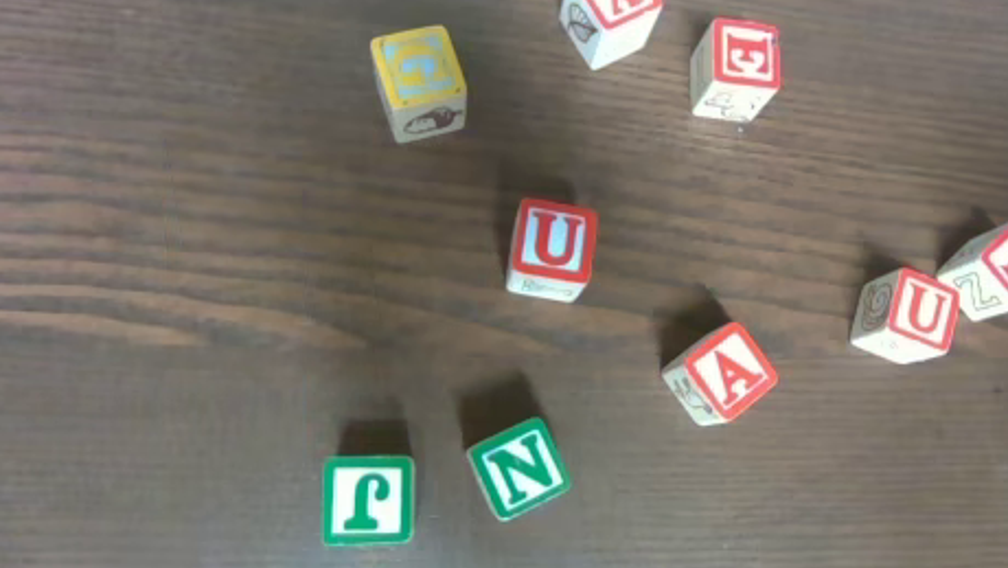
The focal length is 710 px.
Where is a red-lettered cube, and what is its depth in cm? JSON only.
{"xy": [722, 376], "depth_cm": 28.0}
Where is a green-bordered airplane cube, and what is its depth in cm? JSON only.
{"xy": [518, 463], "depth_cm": 26.0}
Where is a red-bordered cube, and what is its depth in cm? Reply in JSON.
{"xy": [906, 312], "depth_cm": 29.9}
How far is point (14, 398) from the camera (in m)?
0.26
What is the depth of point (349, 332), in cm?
28.6
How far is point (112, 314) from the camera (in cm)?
27.0
